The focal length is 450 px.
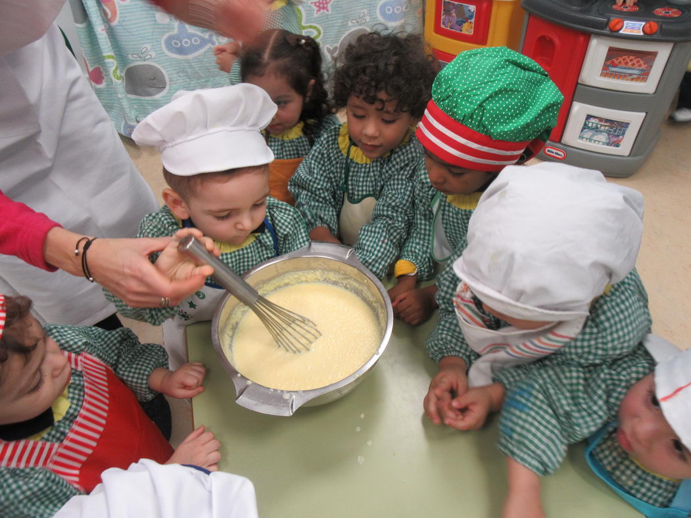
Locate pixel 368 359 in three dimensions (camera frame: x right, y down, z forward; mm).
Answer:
(40, 175, 782)

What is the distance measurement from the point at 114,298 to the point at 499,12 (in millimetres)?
2009

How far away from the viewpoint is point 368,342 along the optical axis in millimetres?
843

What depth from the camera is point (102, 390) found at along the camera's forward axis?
0.83 meters

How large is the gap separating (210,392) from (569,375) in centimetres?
61

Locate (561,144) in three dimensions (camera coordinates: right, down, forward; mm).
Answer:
(993, -524, 2053)

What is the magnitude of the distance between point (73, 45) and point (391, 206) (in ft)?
7.01

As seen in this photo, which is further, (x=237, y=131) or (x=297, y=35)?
(x=297, y=35)

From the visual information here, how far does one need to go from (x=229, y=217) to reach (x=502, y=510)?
68 cm

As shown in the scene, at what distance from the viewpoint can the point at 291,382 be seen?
0.79m

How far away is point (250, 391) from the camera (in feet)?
2.19

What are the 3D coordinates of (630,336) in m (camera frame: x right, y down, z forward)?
(0.42, 0.11, 0.65)

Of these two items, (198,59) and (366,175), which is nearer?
(366,175)

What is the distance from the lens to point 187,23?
98 centimetres

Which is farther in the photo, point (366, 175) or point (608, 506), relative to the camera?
point (366, 175)

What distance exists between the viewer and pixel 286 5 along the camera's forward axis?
6.11ft

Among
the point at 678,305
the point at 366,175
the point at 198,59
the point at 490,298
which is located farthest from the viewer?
the point at 198,59

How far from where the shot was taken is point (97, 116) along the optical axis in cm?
103

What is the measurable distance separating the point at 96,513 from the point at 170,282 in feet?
1.08

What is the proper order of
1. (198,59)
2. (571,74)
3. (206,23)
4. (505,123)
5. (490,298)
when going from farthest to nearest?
1. (198,59)
2. (571,74)
3. (206,23)
4. (505,123)
5. (490,298)

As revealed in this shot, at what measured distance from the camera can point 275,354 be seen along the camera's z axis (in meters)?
0.84

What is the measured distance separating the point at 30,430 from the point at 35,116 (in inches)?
22.8

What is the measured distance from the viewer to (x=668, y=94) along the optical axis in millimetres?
1767
